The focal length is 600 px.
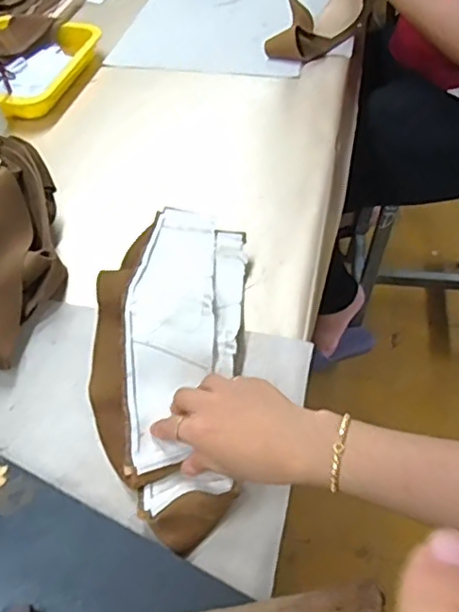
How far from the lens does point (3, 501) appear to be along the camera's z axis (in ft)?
1.60

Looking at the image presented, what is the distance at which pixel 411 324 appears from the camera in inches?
58.01

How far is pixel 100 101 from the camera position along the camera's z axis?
92.4 centimetres

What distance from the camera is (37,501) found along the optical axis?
1.603 ft

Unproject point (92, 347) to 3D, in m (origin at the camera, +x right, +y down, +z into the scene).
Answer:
(-0.136, 0.040, 0.601)

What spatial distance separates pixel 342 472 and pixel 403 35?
2.897 feet

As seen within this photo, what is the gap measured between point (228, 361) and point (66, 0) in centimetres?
86.7

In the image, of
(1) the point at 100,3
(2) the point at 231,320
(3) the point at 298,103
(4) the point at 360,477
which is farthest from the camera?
(1) the point at 100,3

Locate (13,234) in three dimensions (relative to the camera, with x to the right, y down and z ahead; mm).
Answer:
(-229, -76, 638)

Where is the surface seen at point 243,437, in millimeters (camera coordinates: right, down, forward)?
(10, 94, 436)

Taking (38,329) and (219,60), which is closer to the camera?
(38,329)

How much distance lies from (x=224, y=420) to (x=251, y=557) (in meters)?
0.11

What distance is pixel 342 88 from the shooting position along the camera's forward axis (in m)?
0.88

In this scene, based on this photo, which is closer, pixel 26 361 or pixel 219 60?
pixel 26 361

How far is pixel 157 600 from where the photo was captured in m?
0.44

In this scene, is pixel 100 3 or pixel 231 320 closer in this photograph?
pixel 231 320

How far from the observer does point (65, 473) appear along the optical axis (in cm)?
52.3

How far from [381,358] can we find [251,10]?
0.88 metres

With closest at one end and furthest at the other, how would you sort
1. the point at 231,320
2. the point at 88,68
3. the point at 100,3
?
the point at 231,320 < the point at 88,68 < the point at 100,3

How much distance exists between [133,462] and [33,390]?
135 mm

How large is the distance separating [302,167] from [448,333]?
879 millimetres

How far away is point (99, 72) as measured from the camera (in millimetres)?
971

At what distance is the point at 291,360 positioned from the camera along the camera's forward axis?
58.0cm
